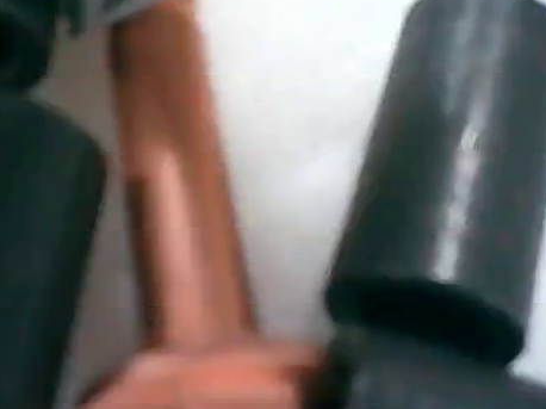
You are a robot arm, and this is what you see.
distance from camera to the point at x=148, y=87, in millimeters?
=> 108 mm
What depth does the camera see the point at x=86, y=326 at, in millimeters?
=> 167 mm
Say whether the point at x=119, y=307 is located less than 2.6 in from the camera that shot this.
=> no
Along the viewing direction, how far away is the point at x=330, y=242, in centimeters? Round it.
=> 16 cm
